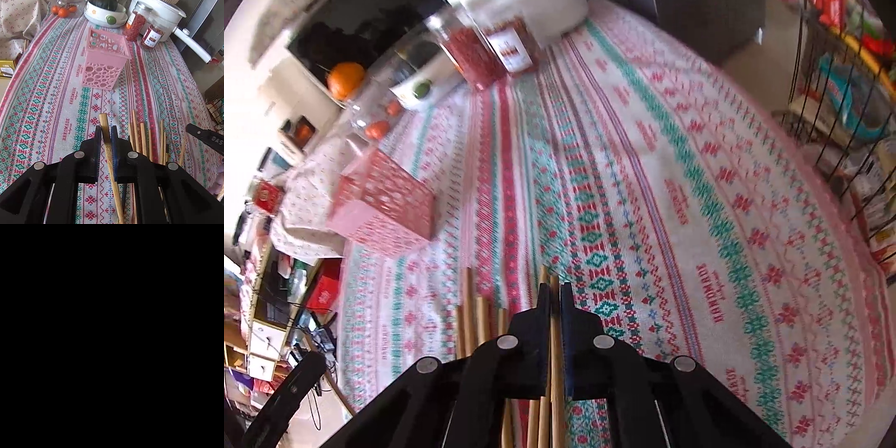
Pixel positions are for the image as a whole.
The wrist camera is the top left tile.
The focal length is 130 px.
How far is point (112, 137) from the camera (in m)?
0.106
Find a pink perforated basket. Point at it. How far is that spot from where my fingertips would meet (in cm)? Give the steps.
Where the fingertips would meet: at (106, 131), depth ≈ 13.1 cm
Pink perforated basket: at (105, 59), depth ≈ 21.9 cm
Ahead = object depth − fingertip depth = 21.9 − 13.1 = 8.8 cm
Right of the fingertips ≈ -0.3 cm
Down from the fingertips ≈ -10.2 cm
Total distance = √(ahead² + right² + down²) = √(8.8² + (-0.3)² + (-10.2)²) = 13.5 cm
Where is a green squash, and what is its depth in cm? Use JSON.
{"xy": [103, 2], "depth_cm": 38.2}
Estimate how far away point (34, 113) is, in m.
0.215
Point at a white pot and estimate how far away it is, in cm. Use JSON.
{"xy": [158, 13], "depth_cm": 38.3}
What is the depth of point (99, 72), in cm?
24.5
